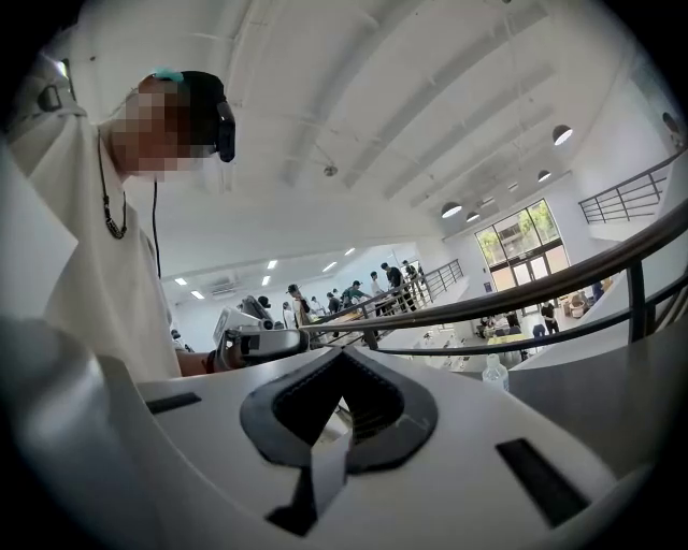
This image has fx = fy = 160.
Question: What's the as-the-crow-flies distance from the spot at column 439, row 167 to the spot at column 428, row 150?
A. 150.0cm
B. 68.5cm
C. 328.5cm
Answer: B. 68.5cm

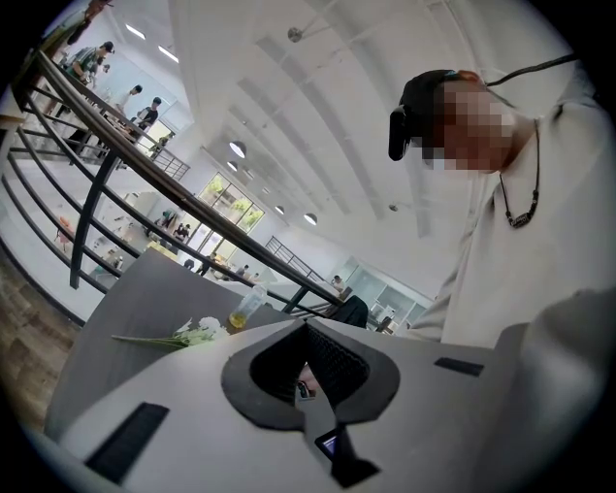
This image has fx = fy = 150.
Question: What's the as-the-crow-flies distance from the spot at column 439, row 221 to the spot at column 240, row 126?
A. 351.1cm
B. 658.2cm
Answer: B. 658.2cm

